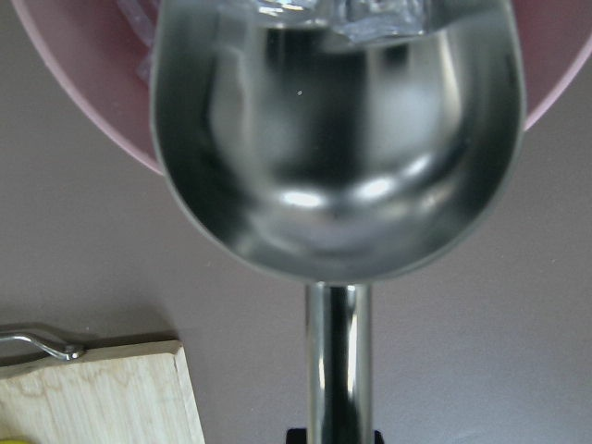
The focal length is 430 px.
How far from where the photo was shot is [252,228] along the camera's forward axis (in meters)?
0.121

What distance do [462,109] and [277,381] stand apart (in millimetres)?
210

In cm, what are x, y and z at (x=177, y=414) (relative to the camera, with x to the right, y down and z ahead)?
(-7.4, 11.9, 26.2)

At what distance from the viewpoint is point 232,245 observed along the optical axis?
11.8cm

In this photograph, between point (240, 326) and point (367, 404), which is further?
point (240, 326)

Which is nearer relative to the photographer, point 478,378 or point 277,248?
point 277,248

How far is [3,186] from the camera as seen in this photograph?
9.68 inches

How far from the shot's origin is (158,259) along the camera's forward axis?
10.03 inches

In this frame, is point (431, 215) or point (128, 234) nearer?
point (431, 215)

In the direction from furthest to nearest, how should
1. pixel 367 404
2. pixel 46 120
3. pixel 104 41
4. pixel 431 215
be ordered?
pixel 46 120 > pixel 104 41 > pixel 431 215 > pixel 367 404

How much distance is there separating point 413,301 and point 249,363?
109 millimetres

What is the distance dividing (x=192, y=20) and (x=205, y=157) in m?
0.041

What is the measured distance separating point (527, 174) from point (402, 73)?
5.98 inches

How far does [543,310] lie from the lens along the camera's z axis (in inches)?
10.21

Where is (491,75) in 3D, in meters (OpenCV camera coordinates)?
(0.054, -0.040, 0.118)

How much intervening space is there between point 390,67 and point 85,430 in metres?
0.274

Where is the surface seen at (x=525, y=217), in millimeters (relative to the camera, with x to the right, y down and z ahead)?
(132, -2, 246)

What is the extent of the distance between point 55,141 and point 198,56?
0.514 ft

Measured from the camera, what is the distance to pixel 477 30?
0.385 feet

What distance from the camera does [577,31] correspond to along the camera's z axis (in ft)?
0.492

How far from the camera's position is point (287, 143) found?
0.125 m

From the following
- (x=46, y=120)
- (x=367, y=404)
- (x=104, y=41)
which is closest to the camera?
(x=367, y=404)

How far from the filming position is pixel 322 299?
0.329ft
